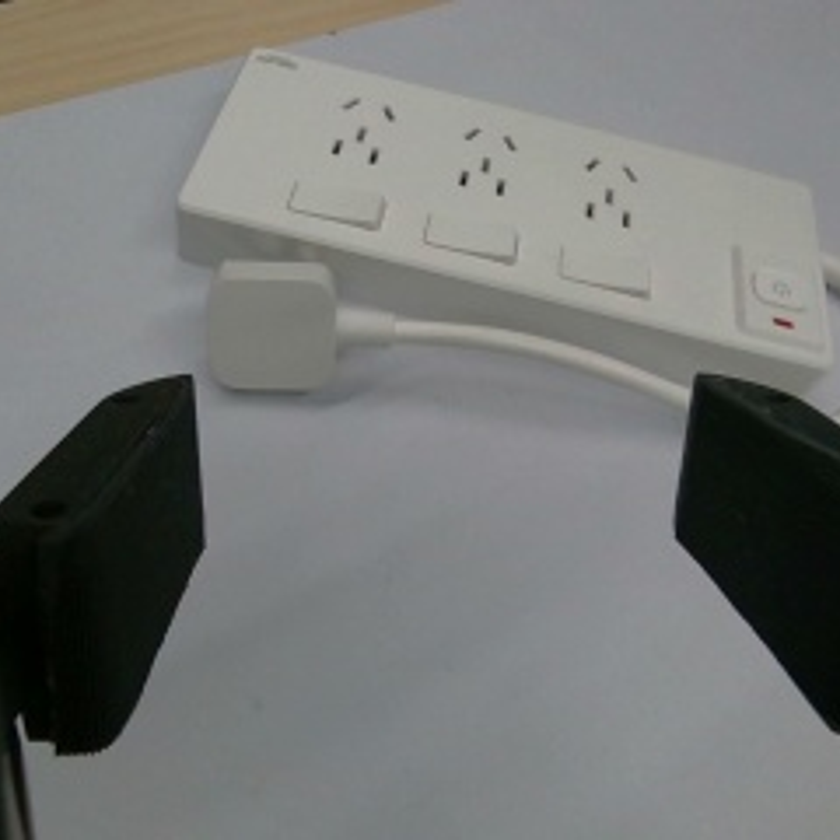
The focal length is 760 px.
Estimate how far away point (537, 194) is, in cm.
25.8
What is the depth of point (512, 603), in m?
0.212
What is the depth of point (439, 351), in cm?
25.0
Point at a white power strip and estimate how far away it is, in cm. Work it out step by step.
Location: (498, 218)
Endpoints: (203, 148), (824, 303)
Span in pixels = √((824 - 203)² + (303 - 148)²) = 640 px
Actual span ≈ 21.0 cm
Distance = focal length · actual span / span in pixels = 760 · 21.0 / 640 = 24.9 cm
